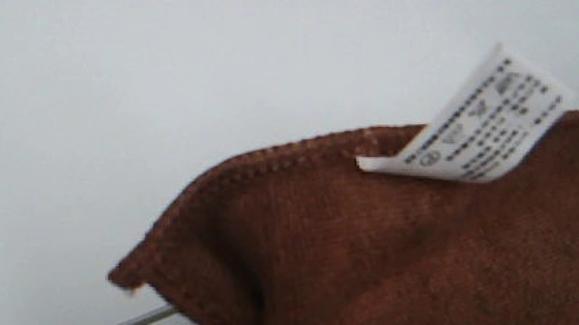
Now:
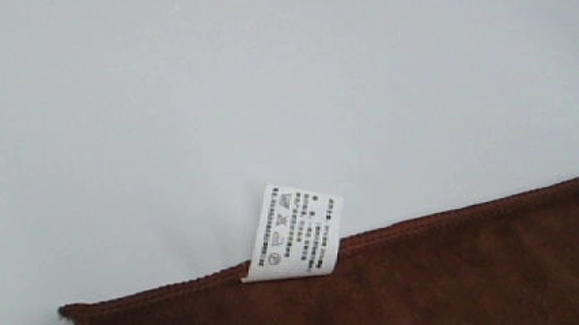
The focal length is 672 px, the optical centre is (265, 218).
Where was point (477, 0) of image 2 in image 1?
[398, 1]
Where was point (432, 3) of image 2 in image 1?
[357, 5]
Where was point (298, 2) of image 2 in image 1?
[234, 6]
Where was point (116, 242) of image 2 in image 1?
[74, 243]
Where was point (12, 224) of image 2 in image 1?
out of view
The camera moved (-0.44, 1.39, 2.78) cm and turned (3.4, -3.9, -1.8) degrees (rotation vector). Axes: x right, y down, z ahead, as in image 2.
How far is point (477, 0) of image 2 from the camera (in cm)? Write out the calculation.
Match in image 1: (398, 1)
Lens distortion: small
With the camera's turn undone = (398, 1) rotated by (-3.4, 3.9, 1.8) degrees = (450, 46)
Disparity in y = 46 - 0 = 46 px
Pixels from centre = 46 - 218 = -172 px
Depth = (focal length × move down - pixels from centre × move ahead) / disparity = (672 × 1.39 - (-172) × 2.78) / 46 = (934.08 - (-478.16)) / 46 = 1412.24 / 46 = 30.7 cm
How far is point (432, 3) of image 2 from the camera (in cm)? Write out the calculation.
Match in image 1: (357, 5)
Lens distortion: small
With the camera's turn undone = (357, 5) rotated by (-3.4, 3.9, 1.8) degrees = (408, 50)
Disparity in y = 50 - 3 = 47 px
Pixels from centre = 50 - 218 = -168 px
Depth = (focal length × move down - pixels from centre × move ahead) / disparity = (672 × 1.39 - (-168) × 2.78) / 47 = (934.08 - (-467.04)) / 47 = 1401.12 / 47 = 29.8 cm
